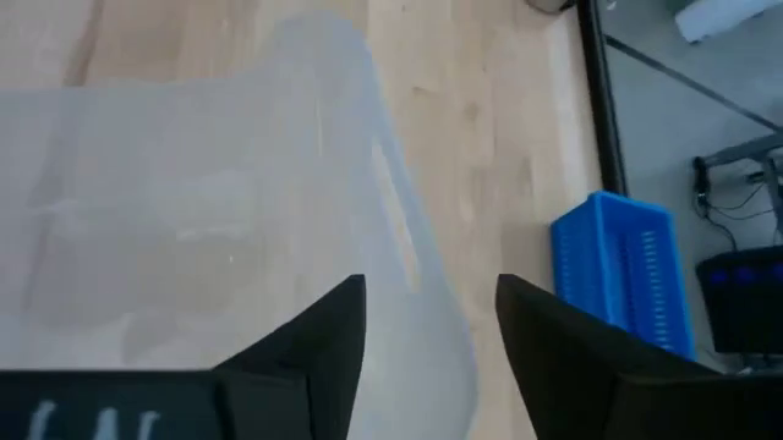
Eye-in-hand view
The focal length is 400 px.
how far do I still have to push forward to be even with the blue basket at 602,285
approximately 18.9 centimeters

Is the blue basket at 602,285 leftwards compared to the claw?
no

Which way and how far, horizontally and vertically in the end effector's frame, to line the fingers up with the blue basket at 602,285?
16.1 centimeters to the right / 10.6 centimeters down

